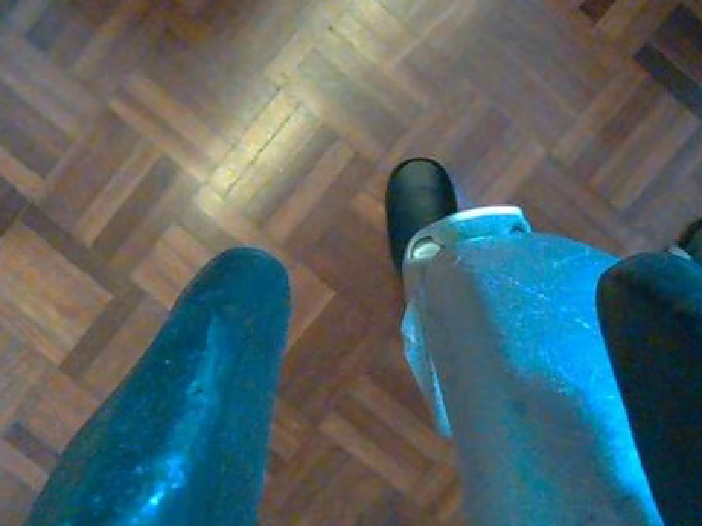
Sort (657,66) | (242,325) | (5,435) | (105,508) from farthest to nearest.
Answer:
(5,435)
(657,66)
(242,325)
(105,508)

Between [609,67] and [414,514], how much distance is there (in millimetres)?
516

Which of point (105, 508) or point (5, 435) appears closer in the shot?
point (105, 508)

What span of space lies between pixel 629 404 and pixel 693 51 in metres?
0.63

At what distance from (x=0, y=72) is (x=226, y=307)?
2.261 ft

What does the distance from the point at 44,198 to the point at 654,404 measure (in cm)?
68.2

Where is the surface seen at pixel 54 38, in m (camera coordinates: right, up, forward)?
(-0.298, 0.225, 0.634)

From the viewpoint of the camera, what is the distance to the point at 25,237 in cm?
66.4

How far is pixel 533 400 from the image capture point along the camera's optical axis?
0.12 meters

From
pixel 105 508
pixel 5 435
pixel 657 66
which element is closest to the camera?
pixel 105 508

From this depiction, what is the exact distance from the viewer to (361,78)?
618mm

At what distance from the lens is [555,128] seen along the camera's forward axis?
613 millimetres

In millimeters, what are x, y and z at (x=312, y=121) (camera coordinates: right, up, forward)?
(-39, 144, 628)

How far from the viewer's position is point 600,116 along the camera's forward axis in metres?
0.61

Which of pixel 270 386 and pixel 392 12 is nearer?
pixel 270 386

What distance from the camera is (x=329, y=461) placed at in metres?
0.68

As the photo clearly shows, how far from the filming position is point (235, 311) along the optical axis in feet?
0.25

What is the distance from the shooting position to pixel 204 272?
3.45 inches

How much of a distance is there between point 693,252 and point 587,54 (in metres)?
0.23

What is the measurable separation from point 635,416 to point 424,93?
1.857 feet

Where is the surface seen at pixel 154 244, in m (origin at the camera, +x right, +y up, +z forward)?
(-0.204, 0.019, 0.656)

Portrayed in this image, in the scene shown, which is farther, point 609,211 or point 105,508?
point 609,211

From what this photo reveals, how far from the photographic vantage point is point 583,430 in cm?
10.9
